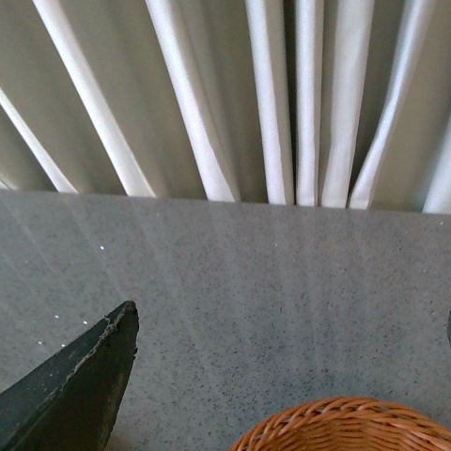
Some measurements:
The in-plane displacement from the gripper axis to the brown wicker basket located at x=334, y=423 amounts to 1.7 in right and 7.3 in down.
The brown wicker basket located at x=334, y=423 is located 8.3 in from the end effector's fingertips.
